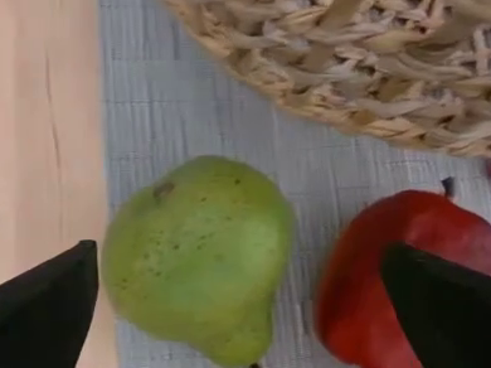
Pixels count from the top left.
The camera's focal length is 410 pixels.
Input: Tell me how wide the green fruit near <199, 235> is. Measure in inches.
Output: 2.6 in.
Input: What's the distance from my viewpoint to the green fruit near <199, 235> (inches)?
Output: 5.5 in.
